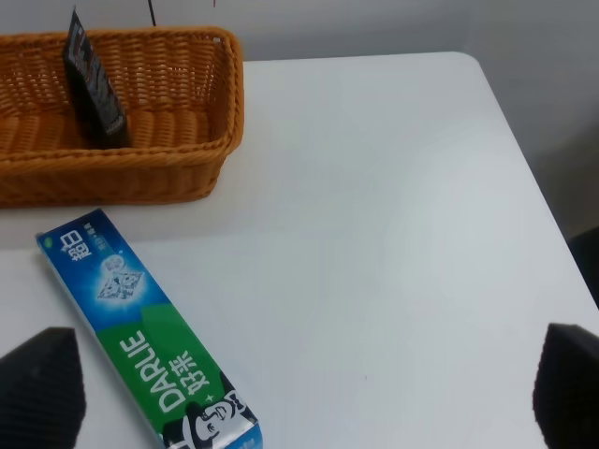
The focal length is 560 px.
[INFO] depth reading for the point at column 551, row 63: 31 inches
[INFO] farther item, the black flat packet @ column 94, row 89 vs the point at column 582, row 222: the point at column 582, row 222
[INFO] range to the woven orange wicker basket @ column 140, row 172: 19 inches
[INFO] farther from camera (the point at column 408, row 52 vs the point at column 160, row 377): the point at column 408, row 52
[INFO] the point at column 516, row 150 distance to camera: 24 inches
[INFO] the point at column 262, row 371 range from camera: 17 inches
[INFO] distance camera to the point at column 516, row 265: 20 inches
